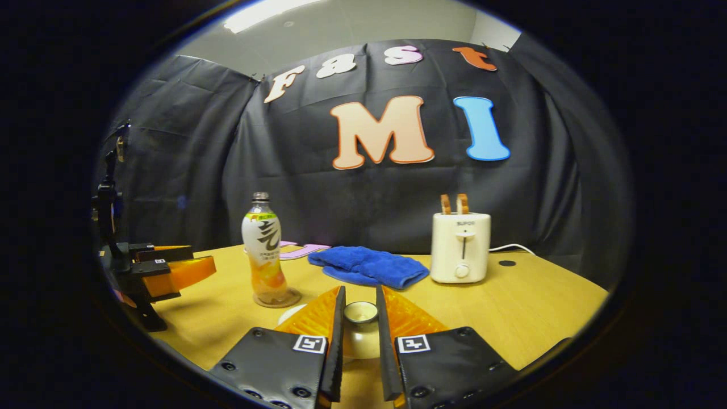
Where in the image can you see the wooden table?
(539, 307)

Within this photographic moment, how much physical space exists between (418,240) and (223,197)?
1.056m

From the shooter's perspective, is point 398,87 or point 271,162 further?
point 271,162

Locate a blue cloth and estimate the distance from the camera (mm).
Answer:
(369, 266), 430 mm

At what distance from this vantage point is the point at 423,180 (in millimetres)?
599

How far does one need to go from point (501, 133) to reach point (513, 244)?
0.458 meters

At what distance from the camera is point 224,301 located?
0.763ft

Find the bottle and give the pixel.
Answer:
(263, 250)

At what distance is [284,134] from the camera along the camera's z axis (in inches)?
32.07

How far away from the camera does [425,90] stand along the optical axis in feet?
1.809

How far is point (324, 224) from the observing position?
0.775 meters

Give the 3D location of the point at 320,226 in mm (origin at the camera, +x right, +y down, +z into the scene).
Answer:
(-192, 89, 784)

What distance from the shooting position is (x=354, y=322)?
10.1 cm

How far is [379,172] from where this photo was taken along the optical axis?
653 mm

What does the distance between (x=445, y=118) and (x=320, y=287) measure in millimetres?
721

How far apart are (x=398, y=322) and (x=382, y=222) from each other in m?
0.597

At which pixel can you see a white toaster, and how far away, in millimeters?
[460,247], 327 millimeters

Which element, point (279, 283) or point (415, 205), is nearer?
point (279, 283)

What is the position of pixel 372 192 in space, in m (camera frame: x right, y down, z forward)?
(0.036, -0.070, 0.673)

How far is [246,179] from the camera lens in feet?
2.902

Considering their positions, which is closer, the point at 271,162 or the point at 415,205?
the point at 415,205
